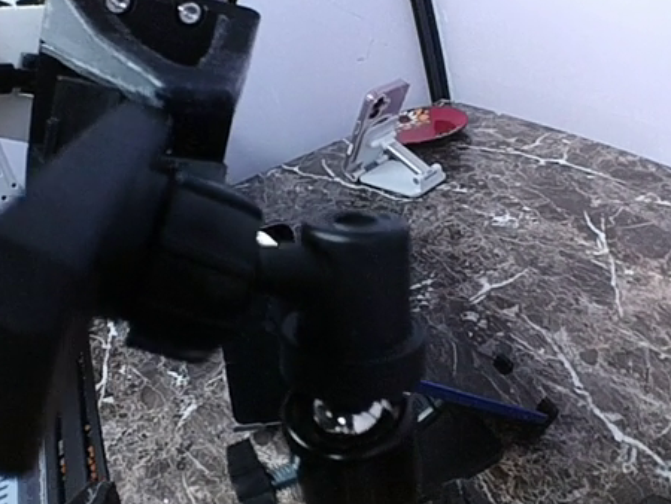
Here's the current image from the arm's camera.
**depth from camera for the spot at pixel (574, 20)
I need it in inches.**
25 in

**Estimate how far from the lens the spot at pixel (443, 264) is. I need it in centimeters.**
50 cm

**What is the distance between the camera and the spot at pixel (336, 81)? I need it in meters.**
0.88 m

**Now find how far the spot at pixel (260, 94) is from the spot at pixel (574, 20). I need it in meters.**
0.51 m

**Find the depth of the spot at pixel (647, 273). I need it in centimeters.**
42 cm

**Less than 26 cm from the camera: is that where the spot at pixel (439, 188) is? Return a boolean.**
false

